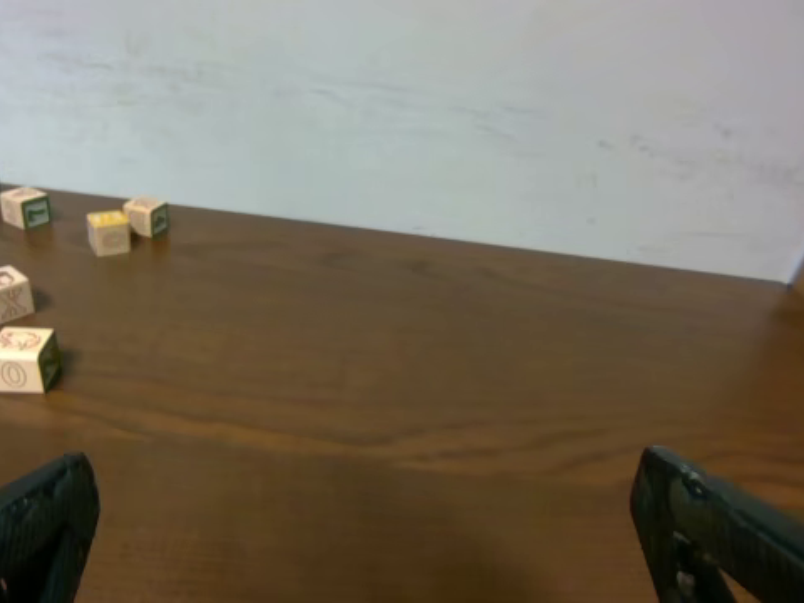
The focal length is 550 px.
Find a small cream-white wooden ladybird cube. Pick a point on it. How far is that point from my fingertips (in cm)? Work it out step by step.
Where the fingertips would meet: pixel (352, 498), depth ≈ 9.5 cm
Small cream-white wooden ladybird cube: pixel (20, 354), depth ≈ 32.0 cm
Ahead = object depth − fingertip depth = 32.0 − 9.5 = 22.5 cm
Right of the fingertips ≈ -19.7 cm
Down from the fingertips ≈ -0.2 cm
Straight-line distance = √(ahead² + right² + down²) = √(22.5² + (-19.7)² + (-0.2)²) = 29.9 cm
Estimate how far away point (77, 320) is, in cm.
40.3
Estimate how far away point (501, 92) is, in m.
0.547
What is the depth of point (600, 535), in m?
0.301
